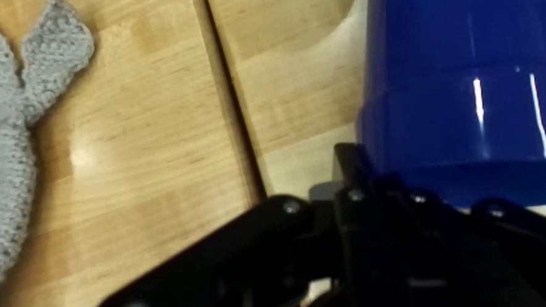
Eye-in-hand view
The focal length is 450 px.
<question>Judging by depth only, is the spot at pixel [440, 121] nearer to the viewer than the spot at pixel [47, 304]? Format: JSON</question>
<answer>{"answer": true}</answer>
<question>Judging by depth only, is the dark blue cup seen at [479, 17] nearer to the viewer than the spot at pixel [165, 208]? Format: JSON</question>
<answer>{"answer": true}</answer>
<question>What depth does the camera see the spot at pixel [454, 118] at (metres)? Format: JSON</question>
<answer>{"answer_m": 0.118}</answer>
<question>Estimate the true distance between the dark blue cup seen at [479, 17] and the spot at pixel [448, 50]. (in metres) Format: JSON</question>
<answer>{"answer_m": 0.013}</answer>
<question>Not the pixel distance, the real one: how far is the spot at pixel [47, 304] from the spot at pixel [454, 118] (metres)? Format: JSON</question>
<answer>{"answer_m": 0.235}</answer>
